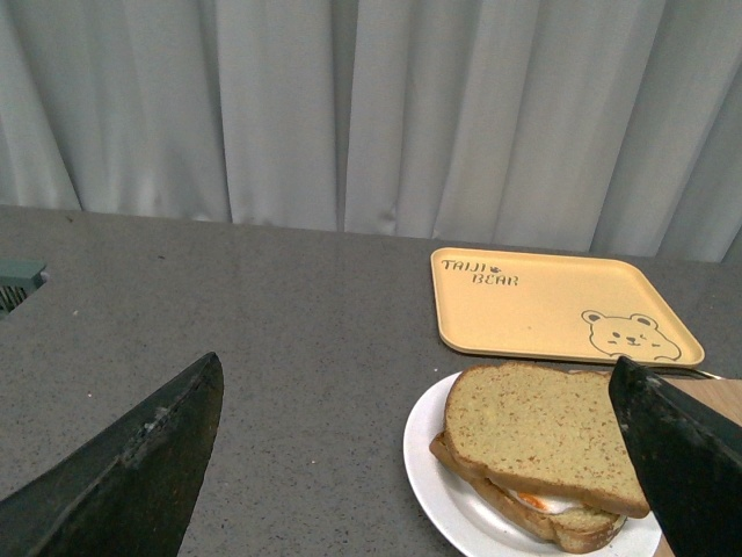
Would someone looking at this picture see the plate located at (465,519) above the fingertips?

no

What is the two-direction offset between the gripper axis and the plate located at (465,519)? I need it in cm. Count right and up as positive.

[5.9, -24.7]

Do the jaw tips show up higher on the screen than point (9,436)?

yes

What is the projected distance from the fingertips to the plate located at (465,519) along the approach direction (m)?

0.125

